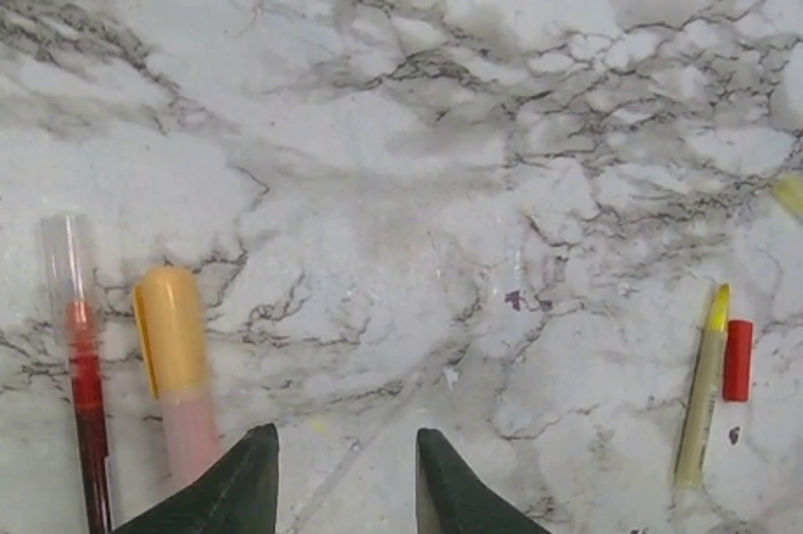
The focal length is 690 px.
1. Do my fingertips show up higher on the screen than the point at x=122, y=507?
Yes.
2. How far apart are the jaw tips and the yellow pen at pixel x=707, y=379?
About 25.8 cm.
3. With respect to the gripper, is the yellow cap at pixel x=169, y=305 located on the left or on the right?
Left.
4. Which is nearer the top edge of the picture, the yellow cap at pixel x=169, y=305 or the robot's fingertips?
The yellow cap at pixel x=169, y=305.
